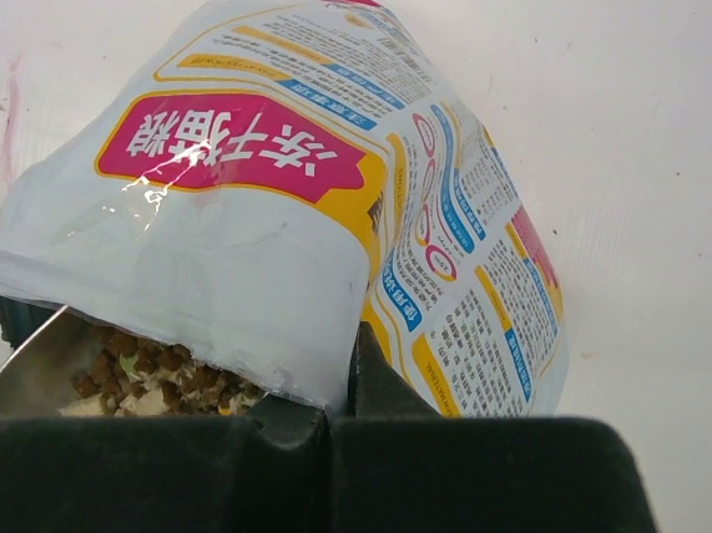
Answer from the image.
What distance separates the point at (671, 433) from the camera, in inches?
16.5 inches.

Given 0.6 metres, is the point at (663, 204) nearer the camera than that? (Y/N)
Y.

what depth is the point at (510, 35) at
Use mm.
397 millimetres.

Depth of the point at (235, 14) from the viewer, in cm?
21.3 centimetres.

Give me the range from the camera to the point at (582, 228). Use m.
0.408 metres.

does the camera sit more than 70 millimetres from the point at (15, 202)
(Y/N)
Y.

